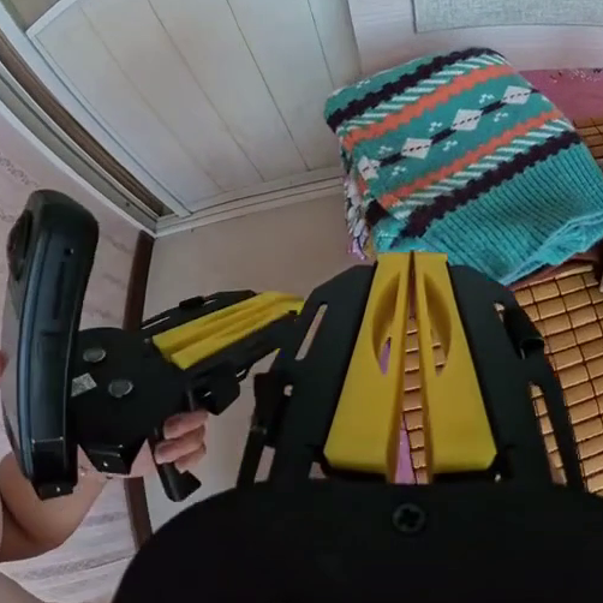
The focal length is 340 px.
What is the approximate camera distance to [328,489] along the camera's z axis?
55 millimetres

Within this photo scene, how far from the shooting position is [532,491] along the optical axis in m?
0.043

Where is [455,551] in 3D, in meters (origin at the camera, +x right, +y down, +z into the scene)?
(0.020, 0.040, 0.041)

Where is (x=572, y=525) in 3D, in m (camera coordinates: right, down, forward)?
(0.039, 0.039, 0.036)

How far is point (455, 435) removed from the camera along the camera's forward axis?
0.201 feet

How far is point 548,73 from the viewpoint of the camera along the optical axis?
0.494 metres

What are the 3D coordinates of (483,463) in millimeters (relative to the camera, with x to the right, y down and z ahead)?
(33, 33, 55)

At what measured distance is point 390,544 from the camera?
45 mm

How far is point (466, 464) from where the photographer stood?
0.186 feet

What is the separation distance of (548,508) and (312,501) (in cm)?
3.9

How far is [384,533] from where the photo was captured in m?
0.047

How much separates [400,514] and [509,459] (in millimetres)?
24

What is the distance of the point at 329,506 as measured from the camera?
52 millimetres

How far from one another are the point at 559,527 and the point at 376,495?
0.031 metres

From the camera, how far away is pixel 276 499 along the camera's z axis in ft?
0.182
